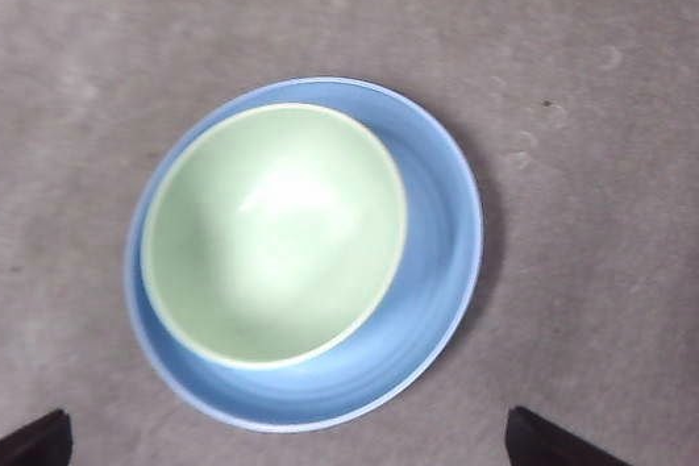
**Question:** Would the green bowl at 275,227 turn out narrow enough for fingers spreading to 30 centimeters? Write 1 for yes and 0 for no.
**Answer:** 1

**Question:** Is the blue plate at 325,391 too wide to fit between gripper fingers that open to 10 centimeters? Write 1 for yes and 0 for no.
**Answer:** 1

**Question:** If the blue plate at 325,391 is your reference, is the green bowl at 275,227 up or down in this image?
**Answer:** Up.

